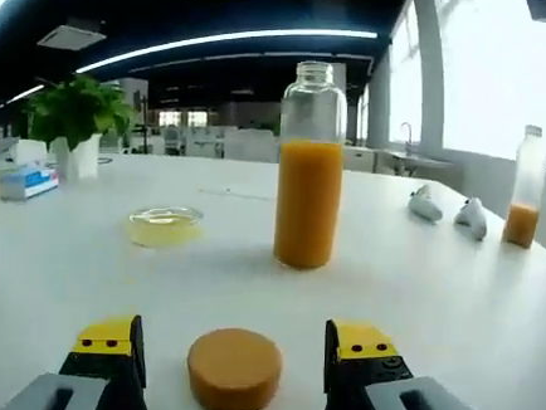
### Could you tell me how far apart the tissue box located at (29, 181) and the Petri dish located at (165, 224) really are? Reply in plain English.
They're about 14.5in apart.

### Give me the depth of the potted plant located at (79, 118). Reply in plain English.
Its depth is about 20.9in.

### How far is it from the surface at (315, 242) over to the potted plant located at (79, 118)? Reply in plain English.
I get 25.7in.

### Camera-to-tissue box located at (29, 181) range? Reply in plain English.
Around 15.4in.

### what is distance of the surface at (457, 117) to the camera
Reply in plain English.
Close to 57.7in.

### How much is the distance from the brown round cap located at (234, 370) to the surface at (457, 117)? Reply in plain English.
Around 78.9in, point to point.

